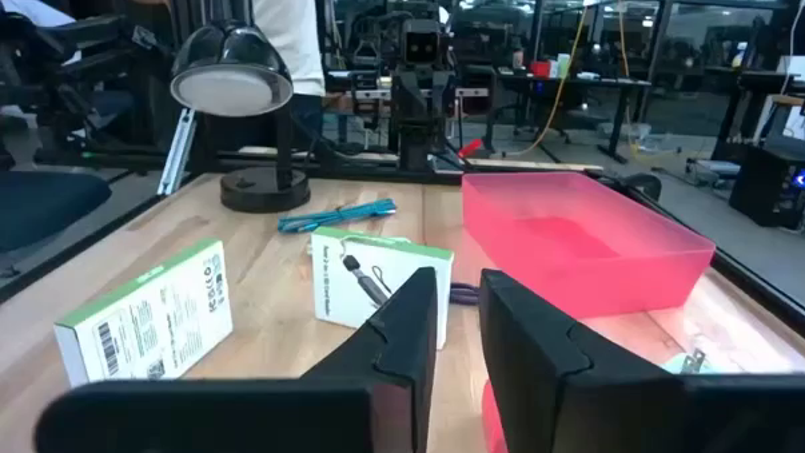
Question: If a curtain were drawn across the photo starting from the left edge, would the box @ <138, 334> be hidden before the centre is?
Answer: Yes.

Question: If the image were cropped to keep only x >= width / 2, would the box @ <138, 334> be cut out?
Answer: Yes.

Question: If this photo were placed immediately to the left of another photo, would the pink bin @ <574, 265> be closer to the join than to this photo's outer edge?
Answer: Yes.

